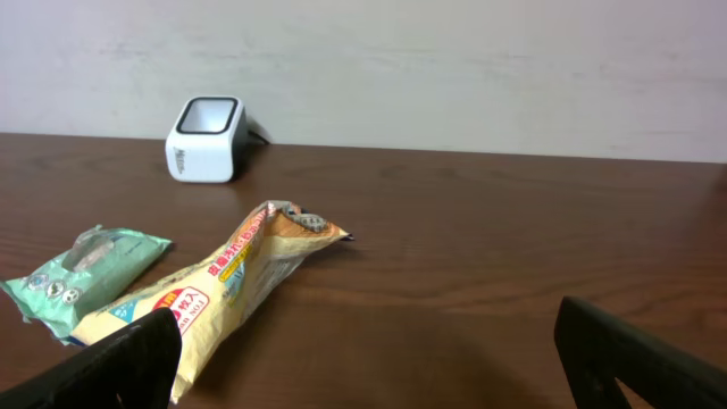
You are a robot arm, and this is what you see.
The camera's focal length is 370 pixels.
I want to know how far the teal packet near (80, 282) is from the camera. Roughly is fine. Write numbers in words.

Twenty-nine centimetres.

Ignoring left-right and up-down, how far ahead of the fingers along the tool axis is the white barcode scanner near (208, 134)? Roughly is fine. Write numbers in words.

Forty centimetres.

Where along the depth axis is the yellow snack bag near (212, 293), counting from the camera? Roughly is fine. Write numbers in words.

Twenty-four centimetres.

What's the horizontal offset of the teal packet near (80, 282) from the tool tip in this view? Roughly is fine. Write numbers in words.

Twenty-two centimetres left.

